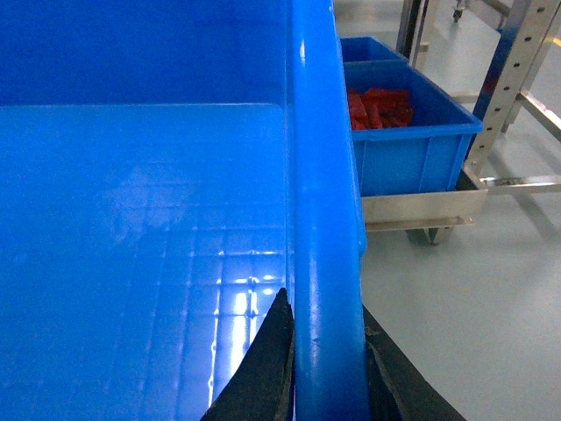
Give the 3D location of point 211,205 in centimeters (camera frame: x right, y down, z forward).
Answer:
(-5.9, -1.0, 27.3)

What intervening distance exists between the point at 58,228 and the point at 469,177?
842 mm

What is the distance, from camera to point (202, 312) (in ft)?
0.77

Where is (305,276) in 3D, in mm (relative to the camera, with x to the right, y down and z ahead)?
(4, 14, 84)

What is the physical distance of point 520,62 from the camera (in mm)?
751

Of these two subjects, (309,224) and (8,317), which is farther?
(8,317)

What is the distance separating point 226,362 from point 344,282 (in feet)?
0.54

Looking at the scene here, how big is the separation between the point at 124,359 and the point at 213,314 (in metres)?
0.06

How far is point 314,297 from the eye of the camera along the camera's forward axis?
0.08m

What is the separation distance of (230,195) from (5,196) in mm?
175

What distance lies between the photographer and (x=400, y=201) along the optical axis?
84.4 centimetres

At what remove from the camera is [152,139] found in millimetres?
295

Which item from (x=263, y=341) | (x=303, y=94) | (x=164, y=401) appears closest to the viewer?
(x=263, y=341)

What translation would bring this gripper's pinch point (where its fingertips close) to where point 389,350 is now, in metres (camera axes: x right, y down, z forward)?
(0.013, 0.005, -0.027)

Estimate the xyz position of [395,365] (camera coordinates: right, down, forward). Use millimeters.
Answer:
(22, 30, 71)

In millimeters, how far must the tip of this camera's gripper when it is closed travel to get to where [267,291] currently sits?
146

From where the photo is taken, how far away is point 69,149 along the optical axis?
294 mm

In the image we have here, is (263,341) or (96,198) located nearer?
(263,341)

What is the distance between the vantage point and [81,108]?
31.1cm

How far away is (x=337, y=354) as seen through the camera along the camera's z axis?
0.07 metres

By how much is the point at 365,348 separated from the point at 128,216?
23.9 centimetres

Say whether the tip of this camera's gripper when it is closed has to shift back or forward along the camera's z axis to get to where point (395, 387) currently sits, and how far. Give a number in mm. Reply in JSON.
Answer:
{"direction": "back", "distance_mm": 35}

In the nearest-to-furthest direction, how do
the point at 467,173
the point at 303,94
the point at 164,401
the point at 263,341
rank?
the point at 263,341, the point at 303,94, the point at 164,401, the point at 467,173

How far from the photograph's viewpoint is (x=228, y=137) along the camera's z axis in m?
0.29

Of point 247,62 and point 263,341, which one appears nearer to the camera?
point 263,341

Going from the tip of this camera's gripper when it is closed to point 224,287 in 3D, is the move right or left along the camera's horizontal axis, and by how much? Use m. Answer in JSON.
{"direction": "left", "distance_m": 0.053}
